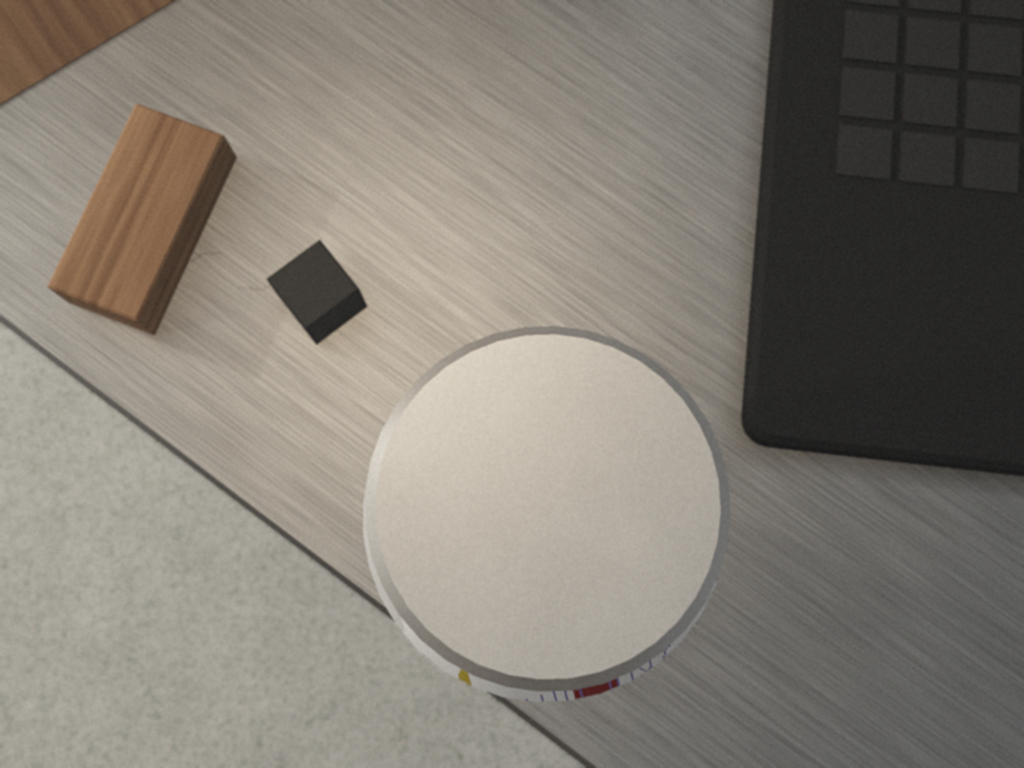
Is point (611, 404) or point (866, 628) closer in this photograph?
point (611, 404)

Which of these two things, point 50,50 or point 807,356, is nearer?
point 807,356

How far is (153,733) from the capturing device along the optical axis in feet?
3.380

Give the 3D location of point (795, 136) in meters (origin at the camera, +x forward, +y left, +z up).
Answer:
(0.353, -0.086, 0.075)

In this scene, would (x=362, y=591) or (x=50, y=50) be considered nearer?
(x=362, y=591)

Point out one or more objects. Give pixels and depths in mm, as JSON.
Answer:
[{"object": "block", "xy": [144, 219], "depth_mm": 342}]

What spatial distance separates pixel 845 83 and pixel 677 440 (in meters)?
0.206

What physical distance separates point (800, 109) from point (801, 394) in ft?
0.290

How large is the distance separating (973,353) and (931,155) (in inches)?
2.42

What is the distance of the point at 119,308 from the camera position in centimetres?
33.7

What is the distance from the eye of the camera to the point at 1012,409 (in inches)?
13.23

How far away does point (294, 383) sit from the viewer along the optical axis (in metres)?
0.350

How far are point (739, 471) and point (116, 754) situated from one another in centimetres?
85.2

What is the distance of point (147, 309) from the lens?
34.0 cm

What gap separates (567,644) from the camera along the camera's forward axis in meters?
0.186

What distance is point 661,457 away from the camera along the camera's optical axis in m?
0.192

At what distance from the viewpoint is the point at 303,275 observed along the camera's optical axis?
33.7 cm

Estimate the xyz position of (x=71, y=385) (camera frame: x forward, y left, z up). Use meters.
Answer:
(1.095, 0.413, -0.001)
